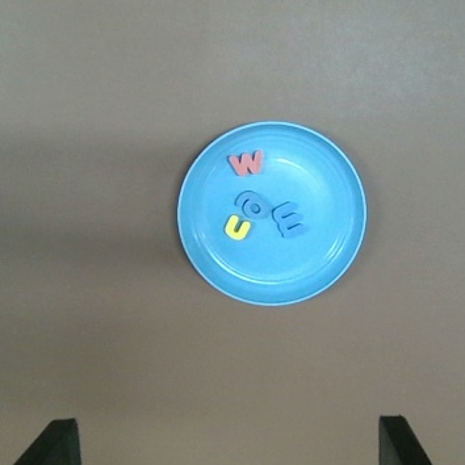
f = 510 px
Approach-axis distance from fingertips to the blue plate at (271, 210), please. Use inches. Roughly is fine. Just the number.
16
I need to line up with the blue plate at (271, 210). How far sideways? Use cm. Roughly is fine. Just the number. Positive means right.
2
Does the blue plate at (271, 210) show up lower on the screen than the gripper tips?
no
